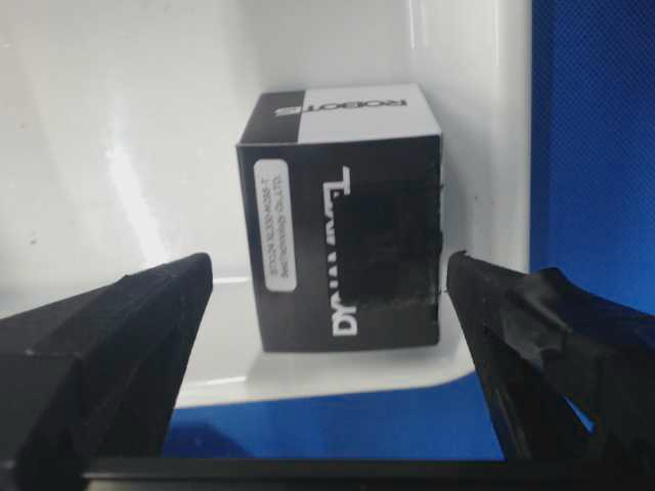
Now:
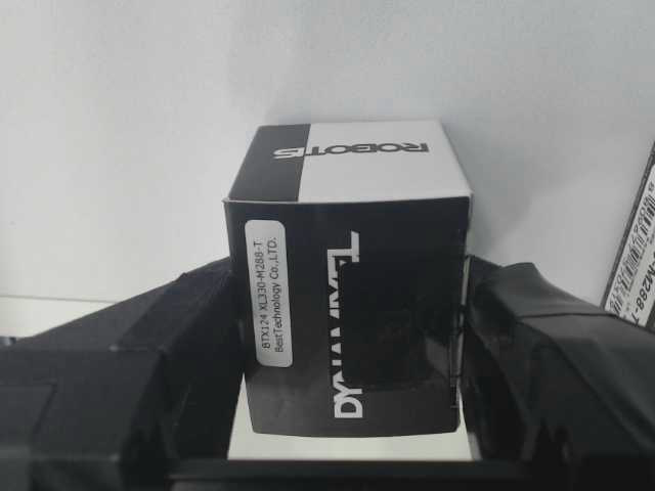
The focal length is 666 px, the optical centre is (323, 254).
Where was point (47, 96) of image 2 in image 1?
out of view
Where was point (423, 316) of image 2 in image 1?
moved
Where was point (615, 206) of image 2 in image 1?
out of view
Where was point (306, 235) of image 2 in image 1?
moved
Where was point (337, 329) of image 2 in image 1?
moved
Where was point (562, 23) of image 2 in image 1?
out of view
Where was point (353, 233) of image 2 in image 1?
moved
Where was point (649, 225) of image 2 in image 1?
out of view
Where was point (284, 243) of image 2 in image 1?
moved
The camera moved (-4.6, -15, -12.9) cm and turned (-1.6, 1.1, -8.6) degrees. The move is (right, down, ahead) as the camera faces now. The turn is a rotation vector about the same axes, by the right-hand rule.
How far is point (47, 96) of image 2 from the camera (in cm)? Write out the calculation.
In image 1: out of view, so can't triangulate
Estimated depth ≈ 17.5 cm
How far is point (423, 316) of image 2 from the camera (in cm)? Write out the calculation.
In image 1: it moved, so can't triangulate
Estimated depth ≈ 13.5 cm
